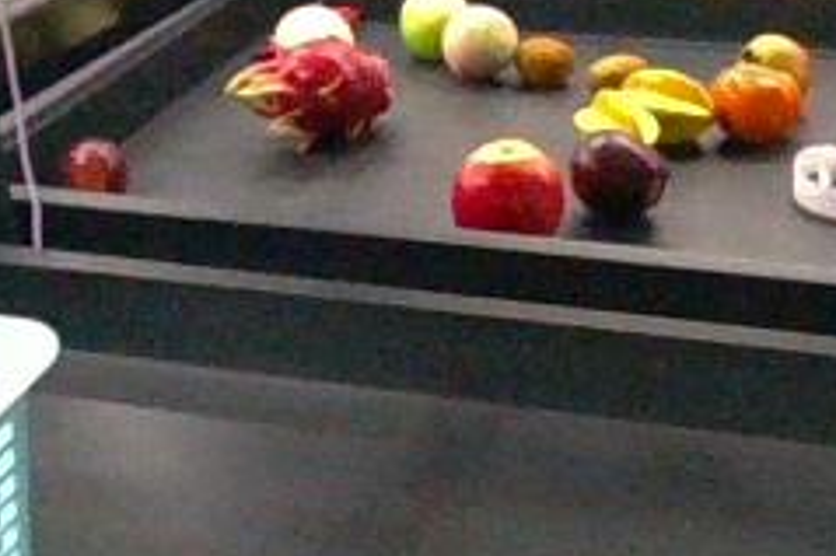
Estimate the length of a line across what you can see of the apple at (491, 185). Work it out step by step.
True span ≈ 9.0 cm
Opposite edges: (452, 185), (561, 185)
Apparent span = 561 - 452 = 109 px
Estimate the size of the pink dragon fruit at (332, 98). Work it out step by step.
True span ≈ 12.7 cm
Opposite edges: (267, 46), (368, 127)
Apparent span = sqrt((368 - 267)^2 + (127 - 46)^2) = 129 px
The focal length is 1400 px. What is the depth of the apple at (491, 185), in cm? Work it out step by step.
Depth = focal length * true span / apparent span = 1400 * 9.0 / 109 = 115.6 cm
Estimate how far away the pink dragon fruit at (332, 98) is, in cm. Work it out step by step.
Depth = focal length * true span / apparent span = 1400 * 12.7 / 129 = 137.8 cm
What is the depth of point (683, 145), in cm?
133.8
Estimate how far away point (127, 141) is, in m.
1.34
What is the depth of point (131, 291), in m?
0.98
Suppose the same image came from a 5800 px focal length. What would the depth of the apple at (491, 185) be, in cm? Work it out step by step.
Depth = focal length * true span / apparent span = 5800 * 9.0 / 109 = 478.9 cm
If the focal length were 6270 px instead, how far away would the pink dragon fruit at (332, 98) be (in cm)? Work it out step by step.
Depth = focal length * true span / apparent span = 6270 * 12.7 / 129 = 617.3 cm
